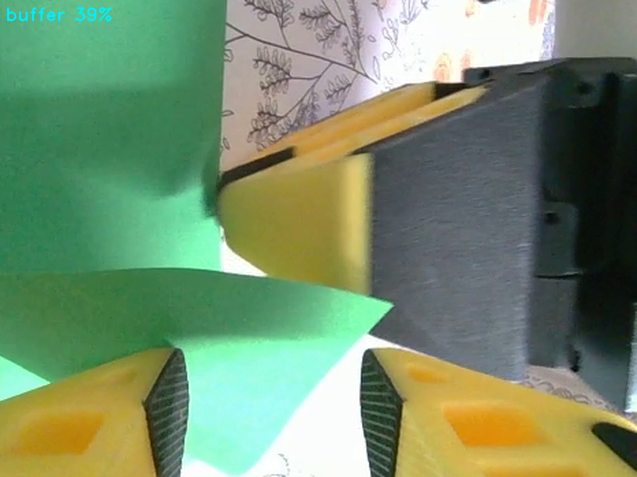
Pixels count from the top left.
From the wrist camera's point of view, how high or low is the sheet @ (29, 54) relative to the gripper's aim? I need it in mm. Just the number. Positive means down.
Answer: -51
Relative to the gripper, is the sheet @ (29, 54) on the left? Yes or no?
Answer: yes
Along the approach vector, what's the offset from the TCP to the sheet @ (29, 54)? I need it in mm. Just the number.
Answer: 23
